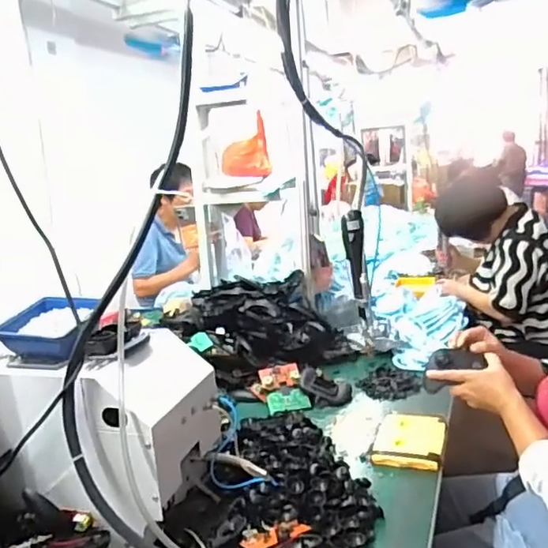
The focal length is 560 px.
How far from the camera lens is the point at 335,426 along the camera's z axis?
1162mm

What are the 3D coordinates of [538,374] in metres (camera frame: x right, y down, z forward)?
(0.518, 0.197, 1.100)

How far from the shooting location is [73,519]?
2.548ft

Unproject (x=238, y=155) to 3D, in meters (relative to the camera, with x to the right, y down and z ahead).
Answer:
(-0.114, -0.377, 1.788)

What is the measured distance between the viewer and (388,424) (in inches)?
44.75

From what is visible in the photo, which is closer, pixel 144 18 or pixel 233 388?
pixel 233 388

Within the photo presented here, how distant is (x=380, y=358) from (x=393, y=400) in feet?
0.89

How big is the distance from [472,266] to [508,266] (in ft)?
0.90

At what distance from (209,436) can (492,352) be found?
20.67 inches

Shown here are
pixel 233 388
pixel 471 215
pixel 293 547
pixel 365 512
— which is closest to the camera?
pixel 293 547

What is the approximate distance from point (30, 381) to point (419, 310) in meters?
1.18

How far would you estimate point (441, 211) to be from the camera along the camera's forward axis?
6.841 ft

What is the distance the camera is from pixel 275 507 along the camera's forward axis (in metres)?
0.84

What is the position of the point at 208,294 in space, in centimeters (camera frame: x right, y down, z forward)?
(-19.0, 5.8, 162.3)

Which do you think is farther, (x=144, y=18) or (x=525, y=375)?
(x=144, y=18)

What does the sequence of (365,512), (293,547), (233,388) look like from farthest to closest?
(233,388)
(365,512)
(293,547)

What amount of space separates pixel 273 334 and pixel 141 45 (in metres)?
1.71

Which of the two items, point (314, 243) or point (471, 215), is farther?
point (471, 215)

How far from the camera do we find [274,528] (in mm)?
799

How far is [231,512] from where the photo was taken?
0.84 metres

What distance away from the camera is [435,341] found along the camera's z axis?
1.59m

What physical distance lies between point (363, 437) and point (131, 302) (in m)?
1.56

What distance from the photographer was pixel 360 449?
1.06m
